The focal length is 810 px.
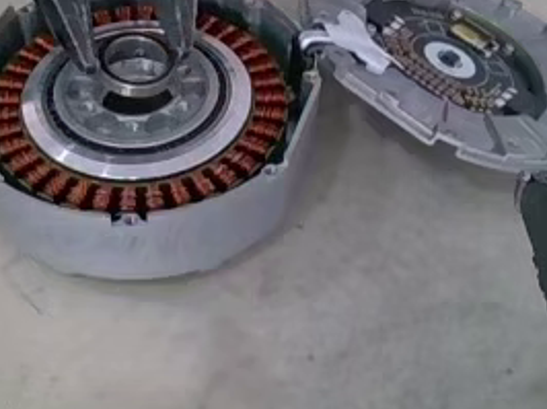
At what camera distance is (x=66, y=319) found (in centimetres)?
19.2

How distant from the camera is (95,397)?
18.1cm

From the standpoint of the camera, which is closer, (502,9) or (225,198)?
(225,198)

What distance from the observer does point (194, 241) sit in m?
0.19

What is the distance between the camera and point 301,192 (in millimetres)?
219

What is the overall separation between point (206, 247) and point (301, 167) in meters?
0.04

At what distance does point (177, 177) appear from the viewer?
0.19 metres

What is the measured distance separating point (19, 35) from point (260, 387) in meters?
0.11

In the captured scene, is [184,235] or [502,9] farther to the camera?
[502,9]

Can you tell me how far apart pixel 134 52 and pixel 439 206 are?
8.9cm

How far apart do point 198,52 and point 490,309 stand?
0.318 feet

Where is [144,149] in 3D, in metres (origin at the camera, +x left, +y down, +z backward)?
(0.031, -0.013, -0.196)

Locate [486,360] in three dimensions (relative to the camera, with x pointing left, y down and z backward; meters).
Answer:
(-0.046, 0.034, -0.191)

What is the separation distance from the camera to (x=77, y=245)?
0.19m

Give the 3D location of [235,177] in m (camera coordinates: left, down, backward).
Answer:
(0.009, -0.006, -0.195)

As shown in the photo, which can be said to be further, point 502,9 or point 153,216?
point 502,9

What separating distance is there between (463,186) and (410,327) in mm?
46

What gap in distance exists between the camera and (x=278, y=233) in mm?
211

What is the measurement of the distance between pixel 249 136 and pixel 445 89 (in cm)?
5.4

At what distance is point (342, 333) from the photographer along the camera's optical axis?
0.638ft

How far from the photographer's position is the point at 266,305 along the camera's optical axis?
198 millimetres
